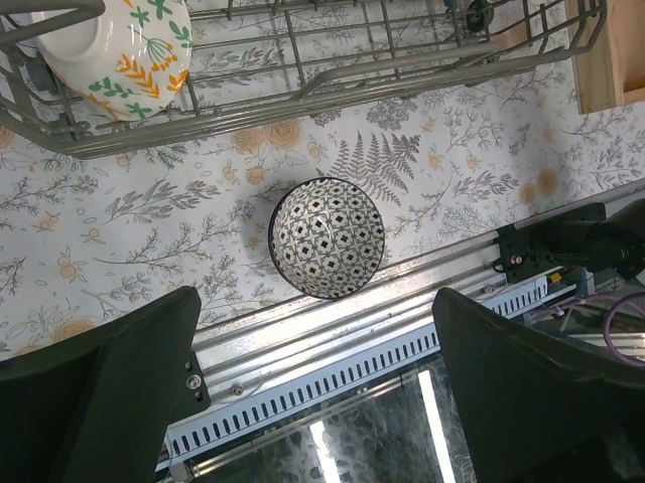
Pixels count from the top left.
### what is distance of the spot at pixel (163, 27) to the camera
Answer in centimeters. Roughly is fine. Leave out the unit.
27

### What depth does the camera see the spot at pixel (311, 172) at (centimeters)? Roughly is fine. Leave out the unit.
44

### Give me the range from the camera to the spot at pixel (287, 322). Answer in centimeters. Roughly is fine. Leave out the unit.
44

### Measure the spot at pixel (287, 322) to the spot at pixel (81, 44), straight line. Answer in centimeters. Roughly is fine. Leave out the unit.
31

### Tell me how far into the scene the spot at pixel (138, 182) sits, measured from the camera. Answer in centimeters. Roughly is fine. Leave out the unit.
38

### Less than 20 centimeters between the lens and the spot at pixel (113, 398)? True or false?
True

